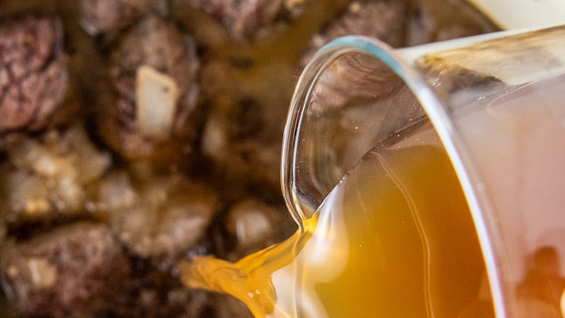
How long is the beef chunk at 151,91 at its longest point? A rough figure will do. The real-world length of the beef chunk at 151,91 comes to approximately 40 millimetres.
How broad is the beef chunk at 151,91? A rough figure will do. The breadth of the beef chunk at 151,91 is about 26 millimetres.
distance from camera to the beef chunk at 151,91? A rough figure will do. The z-distance from the camera to the beef chunk at 151,91 is 436 millimetres.
